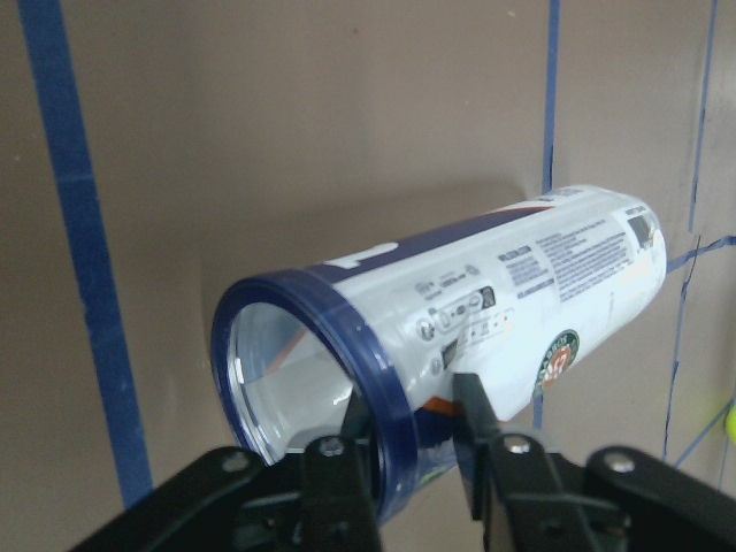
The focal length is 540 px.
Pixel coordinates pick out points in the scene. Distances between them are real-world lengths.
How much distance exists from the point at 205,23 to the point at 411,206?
0.359 ft

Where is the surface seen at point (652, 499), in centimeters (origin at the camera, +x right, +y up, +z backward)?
(4.9, -4.0, -9.5)

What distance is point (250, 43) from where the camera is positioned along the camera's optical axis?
0.174 m

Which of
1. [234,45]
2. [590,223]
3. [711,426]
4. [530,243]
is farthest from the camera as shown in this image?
[711,426]

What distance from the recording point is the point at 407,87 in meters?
0.223

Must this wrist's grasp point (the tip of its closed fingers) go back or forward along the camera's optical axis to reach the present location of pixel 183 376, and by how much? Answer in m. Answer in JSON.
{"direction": "forward", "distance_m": 0.019}

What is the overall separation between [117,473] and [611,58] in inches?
13.41

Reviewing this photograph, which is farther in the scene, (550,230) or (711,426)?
(711,426)

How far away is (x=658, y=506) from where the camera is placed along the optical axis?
9.4cm

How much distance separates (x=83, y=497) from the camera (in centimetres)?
16.3

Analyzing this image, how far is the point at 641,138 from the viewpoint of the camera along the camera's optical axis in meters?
0.379

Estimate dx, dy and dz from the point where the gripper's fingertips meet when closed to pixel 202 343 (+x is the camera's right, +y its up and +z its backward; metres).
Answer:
(-0.070, 0.015, -0.022)

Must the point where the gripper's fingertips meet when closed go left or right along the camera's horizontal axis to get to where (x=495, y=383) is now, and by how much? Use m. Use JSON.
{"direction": "right", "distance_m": 0.024}

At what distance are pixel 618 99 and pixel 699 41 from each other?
14.1cm

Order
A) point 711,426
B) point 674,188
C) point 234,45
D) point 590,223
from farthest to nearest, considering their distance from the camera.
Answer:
point 711,426, point 674,188, point 590,223, point 234,45

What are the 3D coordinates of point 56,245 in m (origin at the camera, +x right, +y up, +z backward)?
(-0.088, 0.008, -0.147)

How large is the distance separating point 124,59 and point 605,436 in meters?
0.423

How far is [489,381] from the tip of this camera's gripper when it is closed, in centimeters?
2.3

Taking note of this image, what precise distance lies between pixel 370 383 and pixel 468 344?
3.8 cm

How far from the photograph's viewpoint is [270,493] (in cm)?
10.4

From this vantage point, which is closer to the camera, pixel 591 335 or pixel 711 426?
pixel 591 335

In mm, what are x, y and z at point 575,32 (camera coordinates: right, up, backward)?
(110, 135, -299)

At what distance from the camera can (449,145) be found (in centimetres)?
24.6

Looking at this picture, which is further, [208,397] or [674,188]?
[674,188]

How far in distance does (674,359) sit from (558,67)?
13.67 inches

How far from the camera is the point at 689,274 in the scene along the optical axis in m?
0.499

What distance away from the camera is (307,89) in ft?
0.627
